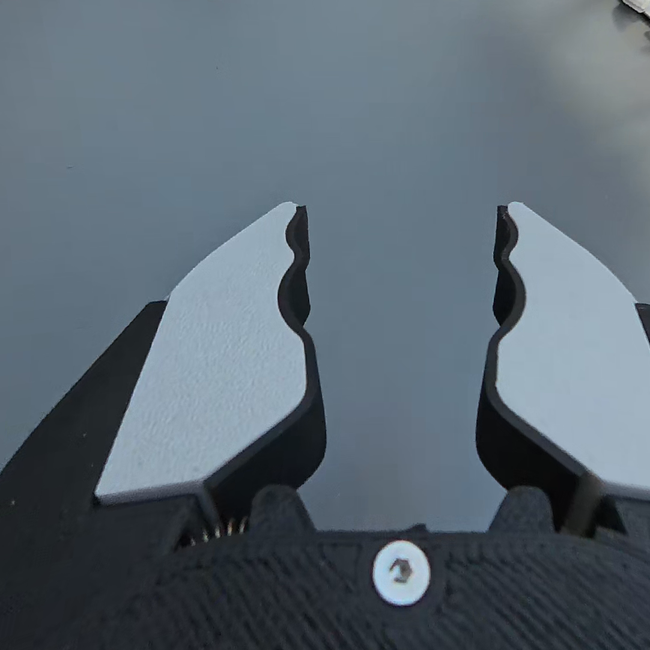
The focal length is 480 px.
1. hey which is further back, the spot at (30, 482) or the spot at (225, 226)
spot at (225, 226)
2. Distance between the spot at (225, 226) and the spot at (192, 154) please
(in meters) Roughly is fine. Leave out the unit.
0.05
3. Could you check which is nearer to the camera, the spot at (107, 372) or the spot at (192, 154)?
spot at (107, 372)
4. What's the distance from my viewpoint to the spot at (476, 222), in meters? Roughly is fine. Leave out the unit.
0.25
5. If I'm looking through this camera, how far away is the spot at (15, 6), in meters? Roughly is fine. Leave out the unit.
0.27
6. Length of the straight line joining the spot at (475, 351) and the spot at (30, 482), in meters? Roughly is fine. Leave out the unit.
0.19
